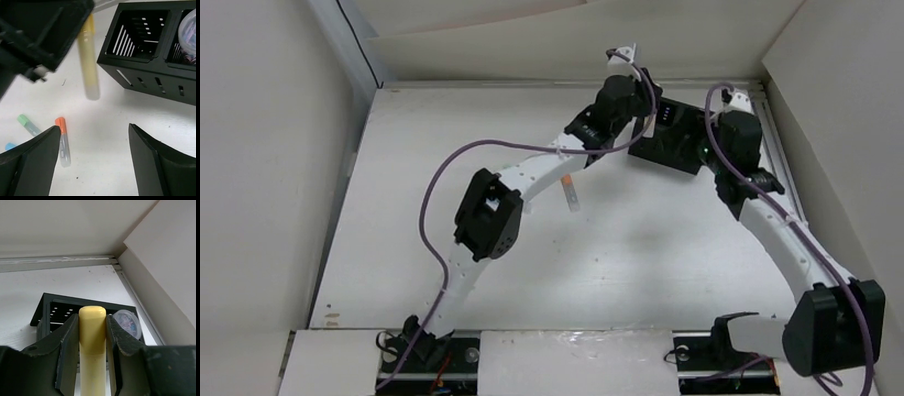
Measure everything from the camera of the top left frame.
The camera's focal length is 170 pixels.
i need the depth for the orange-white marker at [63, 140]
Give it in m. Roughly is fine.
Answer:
Its depth is about 0.41 metres.
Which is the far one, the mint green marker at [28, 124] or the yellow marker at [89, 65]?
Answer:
The mint green marker is the farther one.
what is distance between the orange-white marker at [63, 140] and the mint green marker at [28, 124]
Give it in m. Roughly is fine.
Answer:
Roughly 0.14 metres.
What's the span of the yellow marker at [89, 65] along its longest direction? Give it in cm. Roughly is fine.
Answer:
It's 9 centimetres long.
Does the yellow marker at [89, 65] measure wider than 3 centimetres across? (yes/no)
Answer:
No
